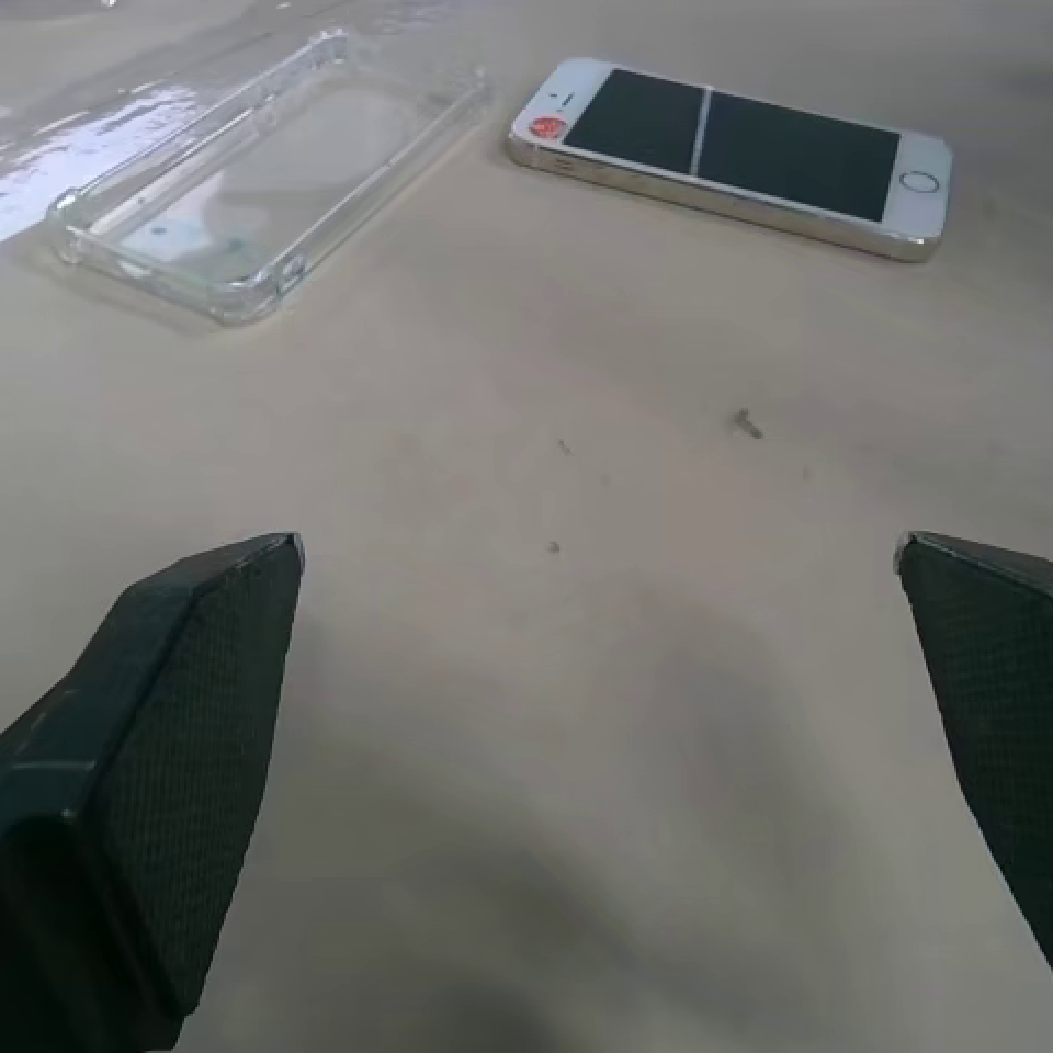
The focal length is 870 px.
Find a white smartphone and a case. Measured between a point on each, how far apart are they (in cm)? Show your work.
White smartphone: at (836, 180), depth ≈ 23.3 cm
Case: at (222, 213), depth ≈ 20.8 cm
Offset in the image plane ≈ 15.9 cm
Depth offset = 23.3 - 20.8 = 2.5 cm
Distance = √(offset in the image plane² + depth offset²) = √(15.9² + 2.5²) = 16.1 cm
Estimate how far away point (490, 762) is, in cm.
12.4
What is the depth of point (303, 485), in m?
0.155
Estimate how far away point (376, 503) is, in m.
0.154
